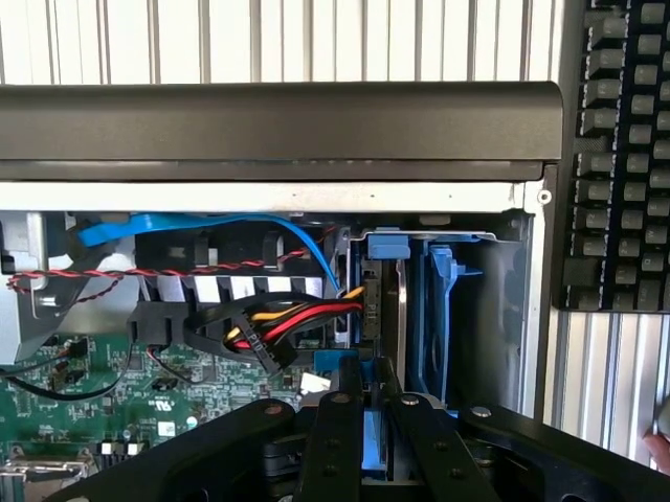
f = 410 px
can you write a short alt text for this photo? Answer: a black robot gripper reaches into an open computer case with cables, a green circuit board and blue plastic drive holders.
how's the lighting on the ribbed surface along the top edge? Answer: bright, nearly washed out
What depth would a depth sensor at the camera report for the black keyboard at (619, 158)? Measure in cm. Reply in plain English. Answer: Maybe 27.9 centimeters.
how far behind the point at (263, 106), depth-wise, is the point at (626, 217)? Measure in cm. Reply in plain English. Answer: About 13.0 centimeters.
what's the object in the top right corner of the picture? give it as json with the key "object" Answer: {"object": "keyboard"}
